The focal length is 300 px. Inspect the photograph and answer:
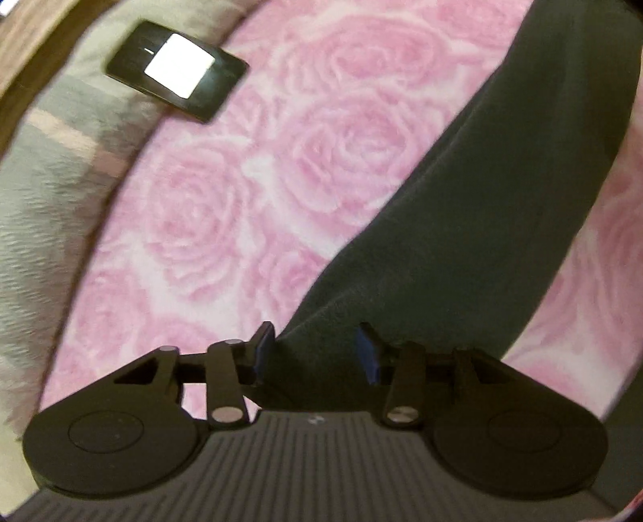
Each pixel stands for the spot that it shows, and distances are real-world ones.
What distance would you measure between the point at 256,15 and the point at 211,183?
0.732 ft

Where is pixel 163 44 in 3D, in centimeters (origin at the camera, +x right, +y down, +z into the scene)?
(-15.9, -22.4, 20.2)

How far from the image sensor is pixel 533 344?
144mm

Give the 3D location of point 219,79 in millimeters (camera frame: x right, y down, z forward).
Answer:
(-99, -182, 232)

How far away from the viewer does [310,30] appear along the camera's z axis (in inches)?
8.92

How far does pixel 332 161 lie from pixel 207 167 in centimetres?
11.0

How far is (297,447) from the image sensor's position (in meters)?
0.05

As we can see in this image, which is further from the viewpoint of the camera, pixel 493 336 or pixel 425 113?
pixel 425 113

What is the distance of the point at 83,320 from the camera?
0.28 m

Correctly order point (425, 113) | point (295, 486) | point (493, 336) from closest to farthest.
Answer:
point (295, 486) < point (493, 336) < point (425, 113)

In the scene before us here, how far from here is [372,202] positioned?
0.653 feet

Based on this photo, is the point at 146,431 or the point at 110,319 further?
the point at 110,319

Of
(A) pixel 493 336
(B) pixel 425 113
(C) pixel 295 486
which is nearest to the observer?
(C) pixel 295 486

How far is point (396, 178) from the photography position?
195 millimetres

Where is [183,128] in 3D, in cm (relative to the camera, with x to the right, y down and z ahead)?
(-13.9, -14.0, 25.1)

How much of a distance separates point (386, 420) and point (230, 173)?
0.22 metres

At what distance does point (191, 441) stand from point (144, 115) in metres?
0.32

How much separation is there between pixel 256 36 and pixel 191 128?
0.414 feet

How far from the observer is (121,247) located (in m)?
0.26

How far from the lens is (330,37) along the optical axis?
8.67 inches

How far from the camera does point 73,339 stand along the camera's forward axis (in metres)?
0.29

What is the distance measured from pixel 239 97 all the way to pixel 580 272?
0.999ft
